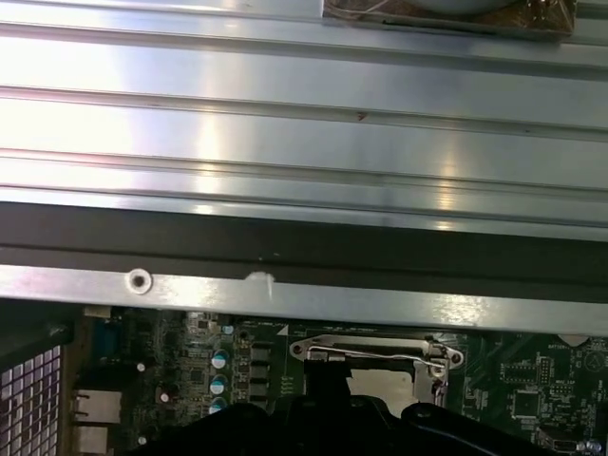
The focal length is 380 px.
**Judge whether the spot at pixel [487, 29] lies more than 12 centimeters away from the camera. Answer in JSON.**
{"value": true}

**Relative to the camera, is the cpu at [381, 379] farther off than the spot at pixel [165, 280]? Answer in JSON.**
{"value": true}

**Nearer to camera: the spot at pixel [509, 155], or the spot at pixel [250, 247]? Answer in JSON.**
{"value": "spot at pixel [250, 247]"}

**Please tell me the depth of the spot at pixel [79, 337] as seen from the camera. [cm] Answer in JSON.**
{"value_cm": 19.8}

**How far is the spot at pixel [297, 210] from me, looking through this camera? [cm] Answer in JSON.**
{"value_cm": 24.6}

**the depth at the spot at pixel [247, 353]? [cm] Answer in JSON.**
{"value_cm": 22.3}

